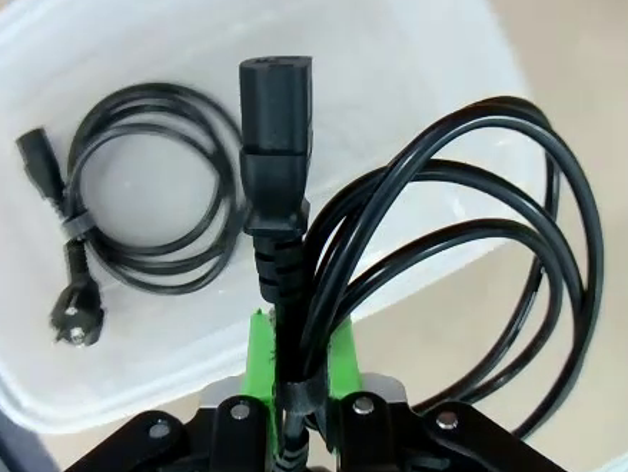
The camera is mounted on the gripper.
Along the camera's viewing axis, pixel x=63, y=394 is 27 cm out.
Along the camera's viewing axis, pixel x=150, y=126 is 31 cm out.
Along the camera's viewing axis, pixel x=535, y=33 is 34 cm out.
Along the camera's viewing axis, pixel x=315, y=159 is 34 cm out.
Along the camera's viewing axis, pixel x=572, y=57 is 34 cm out.
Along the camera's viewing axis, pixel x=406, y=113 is 34 cm out.
